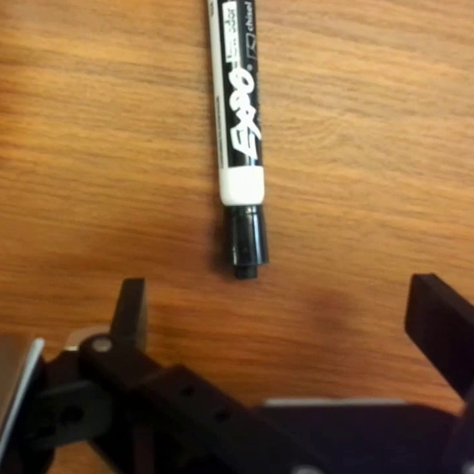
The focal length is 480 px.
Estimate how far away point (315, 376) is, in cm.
20.4
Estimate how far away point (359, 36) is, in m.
0.197
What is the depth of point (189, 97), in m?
0.197
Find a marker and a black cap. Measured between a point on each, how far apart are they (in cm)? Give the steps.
Marker: pixel (235, 81), depth ≈ 18.6 cm
Black cap: pixel (246, 219), depth ≈ 19.0 cm
Offset in the image plane ≈ 5.3 cm
Depth offset = 19.0 − 18.6 = 0.4 cm
Total distance = √(offset in the image plane² + depth offset²) = √(5.3² + 0.4²) = 5.3 cm
